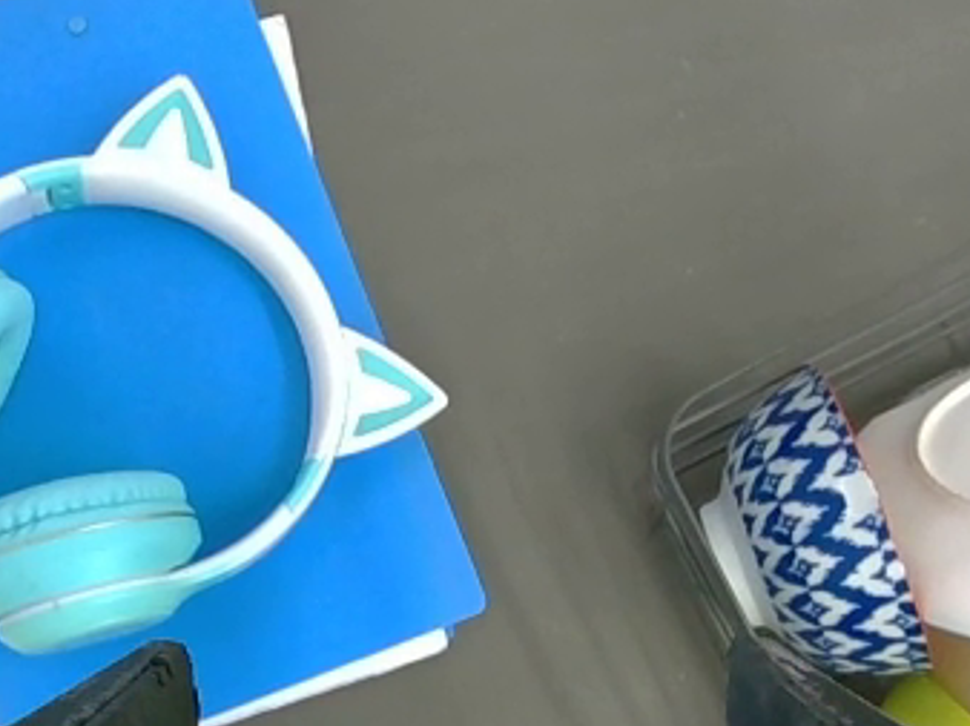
Operator: Suppose the teal headphones gets flicked horizontally so it crosses the whole picture before leaving. Does it go right or left?
Robot: right
Operator: Say the teal headphones is blown rightward. Does it drift toward the edge or the middle of the image?
Robot: the middle
Operator: Where, right or left, would the blue-and-white patterned bowl at pixel <819, 543> be in a left-right mirrored copy of the picture?
Robot: left
